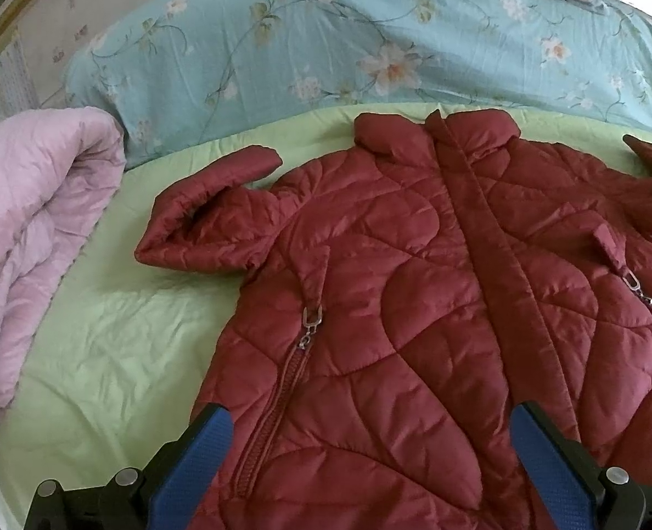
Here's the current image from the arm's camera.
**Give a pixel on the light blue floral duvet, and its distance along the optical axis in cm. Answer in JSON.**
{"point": [366, 42], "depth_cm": 48.4}

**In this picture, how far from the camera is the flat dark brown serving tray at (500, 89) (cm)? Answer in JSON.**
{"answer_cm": null}

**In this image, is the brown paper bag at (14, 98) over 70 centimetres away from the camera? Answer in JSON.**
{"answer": null}

